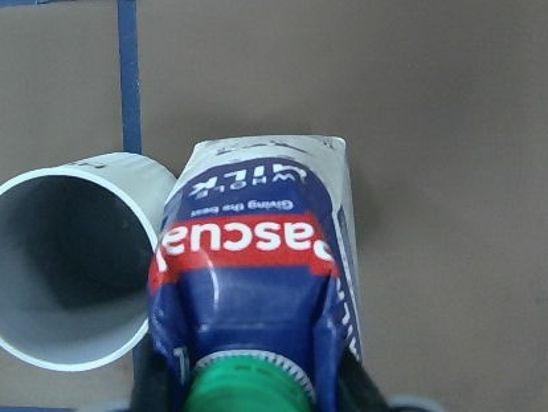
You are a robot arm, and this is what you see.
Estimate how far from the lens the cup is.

Roughly 32.9 centimetres.

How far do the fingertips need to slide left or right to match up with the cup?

8.8 centimetres left or so.

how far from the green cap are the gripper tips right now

I estimate 3.1 centimetres.

